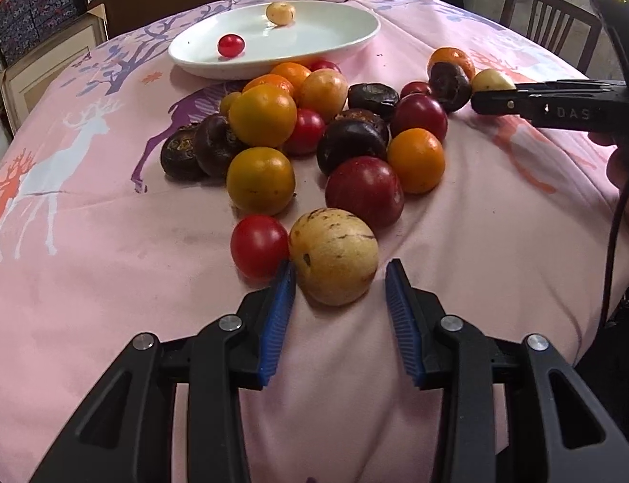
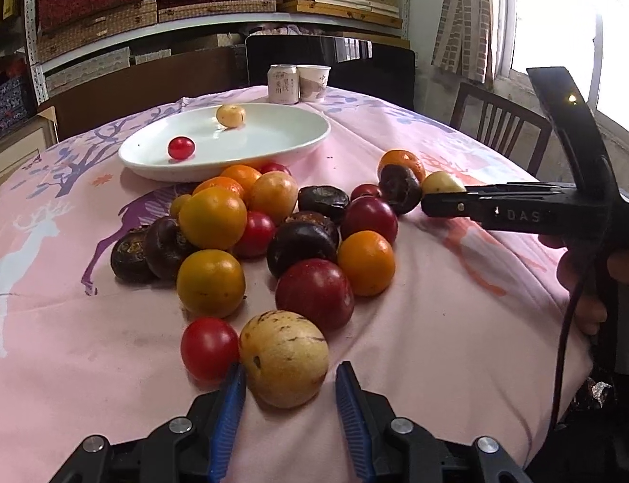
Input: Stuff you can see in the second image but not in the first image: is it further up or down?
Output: up
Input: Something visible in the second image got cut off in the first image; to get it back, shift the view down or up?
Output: up
